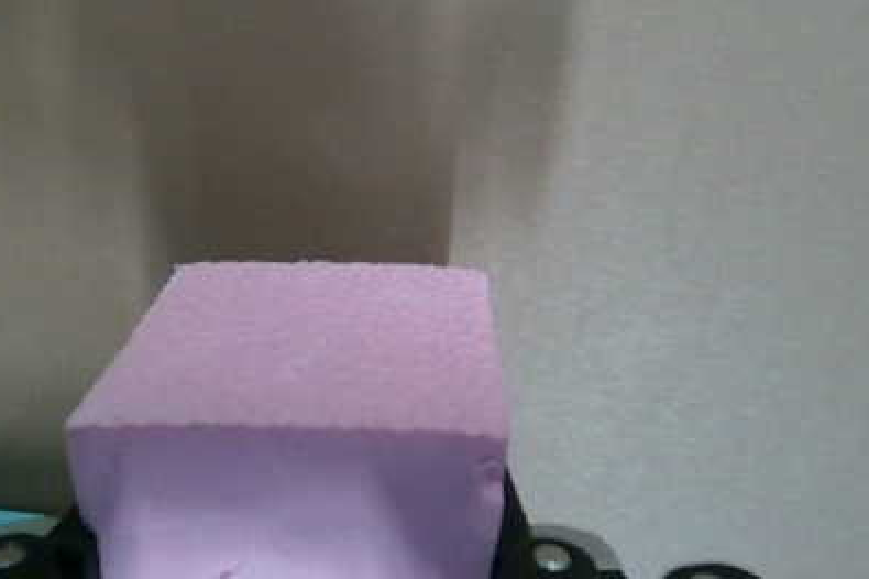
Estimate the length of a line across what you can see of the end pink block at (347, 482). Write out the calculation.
True span ≈ 6.1 cm
Edge pixels: (75, 482), (500, 482)
Span in the image = 500 − 75 = 425 px
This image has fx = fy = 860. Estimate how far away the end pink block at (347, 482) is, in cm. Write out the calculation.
Distance from the camera = focal length × true span / span in the image = 860 × 6.1 / 425 = 12.3 cm
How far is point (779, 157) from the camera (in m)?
0.183
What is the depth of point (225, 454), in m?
0.121
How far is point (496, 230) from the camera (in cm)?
19.4
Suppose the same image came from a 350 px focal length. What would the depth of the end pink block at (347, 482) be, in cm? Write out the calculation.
Distance from the camera = focal length × true span / span in the image = 350 × 6.1 / 425 = 5.0 cm
